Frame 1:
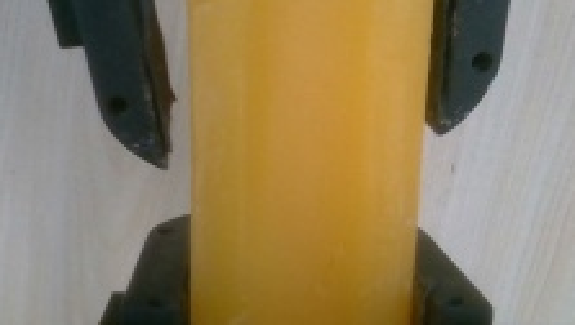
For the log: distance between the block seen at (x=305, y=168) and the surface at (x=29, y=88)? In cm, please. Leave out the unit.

18

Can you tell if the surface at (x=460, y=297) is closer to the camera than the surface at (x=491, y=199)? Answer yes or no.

yes

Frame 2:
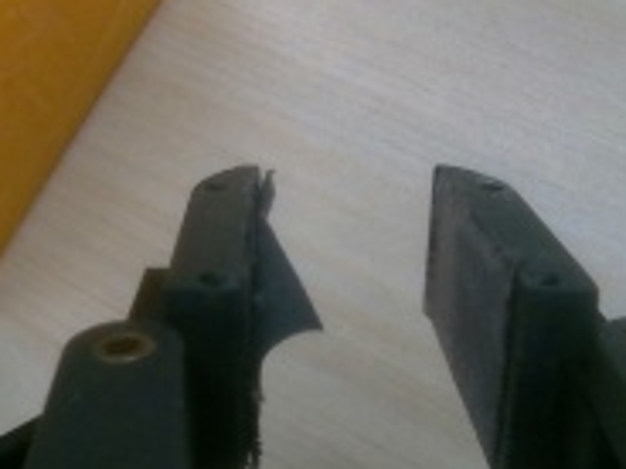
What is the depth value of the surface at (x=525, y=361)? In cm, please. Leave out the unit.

8

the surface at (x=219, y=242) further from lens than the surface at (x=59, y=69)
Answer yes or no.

no

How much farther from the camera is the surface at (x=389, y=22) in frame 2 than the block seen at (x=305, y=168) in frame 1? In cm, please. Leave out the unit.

10

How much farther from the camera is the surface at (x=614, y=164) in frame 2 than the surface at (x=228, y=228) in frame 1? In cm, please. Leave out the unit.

9

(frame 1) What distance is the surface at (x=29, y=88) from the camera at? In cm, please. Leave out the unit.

21

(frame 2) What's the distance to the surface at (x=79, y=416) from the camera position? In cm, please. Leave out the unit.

6

